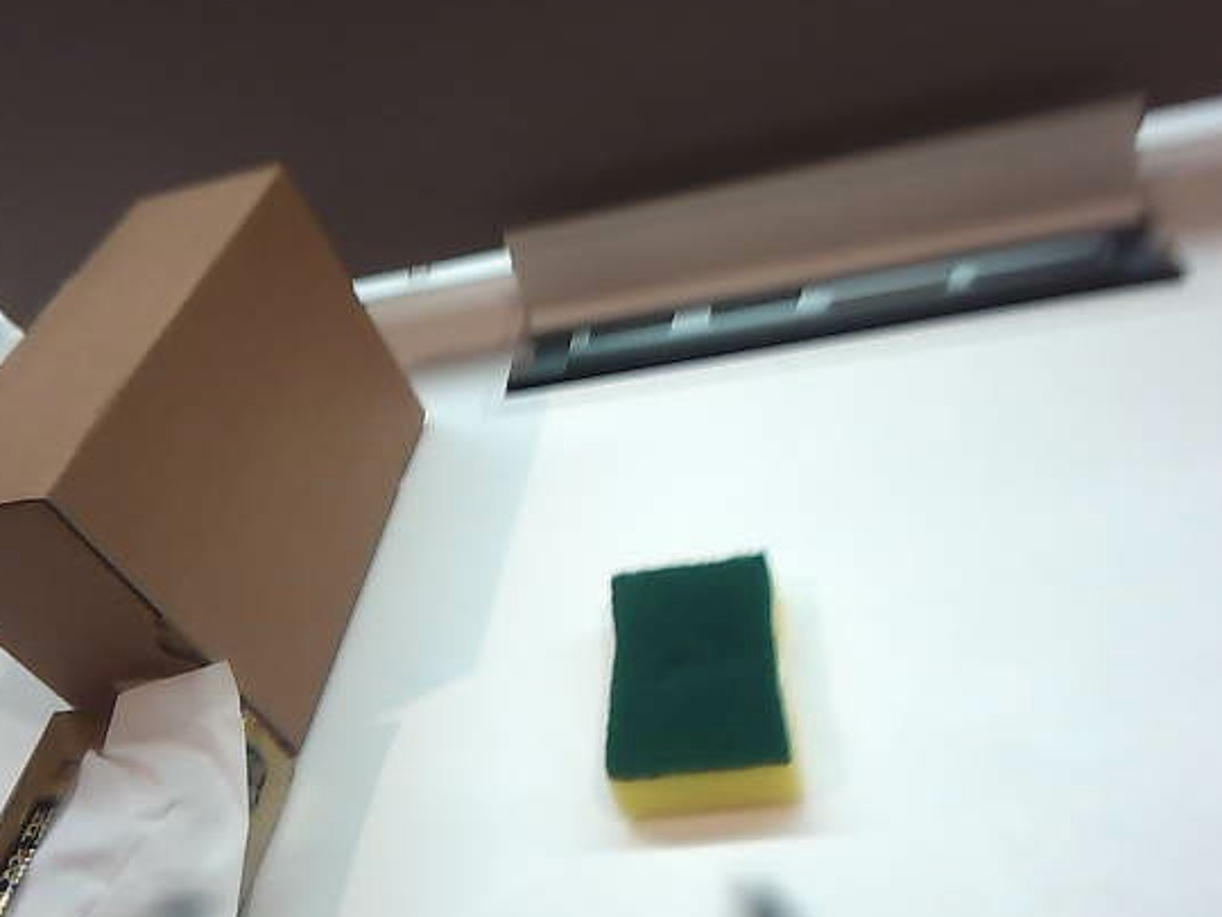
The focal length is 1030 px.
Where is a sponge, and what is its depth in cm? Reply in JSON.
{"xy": [695, 712], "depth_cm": 39.2}
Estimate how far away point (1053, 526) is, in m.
0.439
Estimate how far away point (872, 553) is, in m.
0.457
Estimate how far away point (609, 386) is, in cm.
60.2
